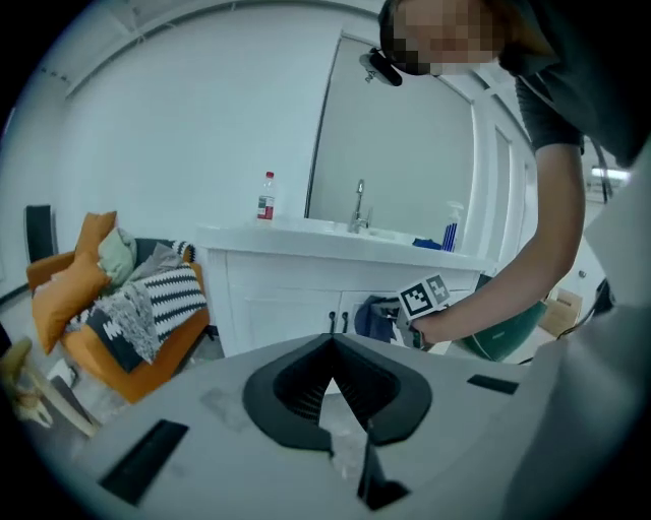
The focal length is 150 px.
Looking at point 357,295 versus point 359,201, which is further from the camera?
point 359,201

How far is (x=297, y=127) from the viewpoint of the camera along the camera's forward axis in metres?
0.639

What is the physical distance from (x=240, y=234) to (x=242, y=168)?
2.008 feet

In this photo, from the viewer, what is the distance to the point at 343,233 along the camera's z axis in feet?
2.528

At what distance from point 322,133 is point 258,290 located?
3.316 ft

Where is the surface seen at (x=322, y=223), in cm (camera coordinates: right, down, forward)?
(-2.9, -18.0, 76.5)

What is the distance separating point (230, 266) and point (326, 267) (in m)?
0.230

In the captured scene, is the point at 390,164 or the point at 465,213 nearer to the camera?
the point at 390,164

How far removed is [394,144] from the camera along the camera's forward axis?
0.909 m

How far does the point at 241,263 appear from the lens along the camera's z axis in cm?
33.1

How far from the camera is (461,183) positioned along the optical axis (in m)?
1.098

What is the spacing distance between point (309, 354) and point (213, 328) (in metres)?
1.157

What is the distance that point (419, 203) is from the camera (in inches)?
42.00

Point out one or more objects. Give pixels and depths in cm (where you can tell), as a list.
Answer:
- green bin [509,326]
- faucet [359,206]
- cabinet [276,294]: 36.9 cm
- bottle [264,196]: 55.3 cm
- orange armchair [144,380]

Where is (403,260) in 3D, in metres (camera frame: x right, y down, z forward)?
(0.187, 0.003, 0.364)

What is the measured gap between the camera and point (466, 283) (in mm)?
507

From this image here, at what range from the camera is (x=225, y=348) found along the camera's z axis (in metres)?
0.382

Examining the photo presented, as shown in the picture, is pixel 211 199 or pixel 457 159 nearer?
pixel 211 199
